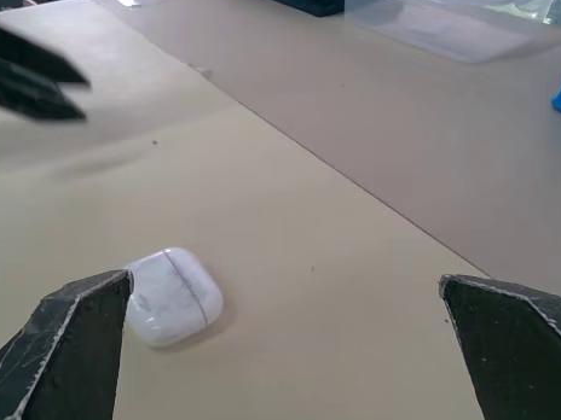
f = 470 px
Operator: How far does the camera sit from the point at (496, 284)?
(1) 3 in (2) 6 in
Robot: 1
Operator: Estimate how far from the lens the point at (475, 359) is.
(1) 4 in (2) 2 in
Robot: 1
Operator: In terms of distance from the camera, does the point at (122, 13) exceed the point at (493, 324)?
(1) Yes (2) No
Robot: 1
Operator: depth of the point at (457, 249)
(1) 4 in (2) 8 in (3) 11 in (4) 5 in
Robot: 3
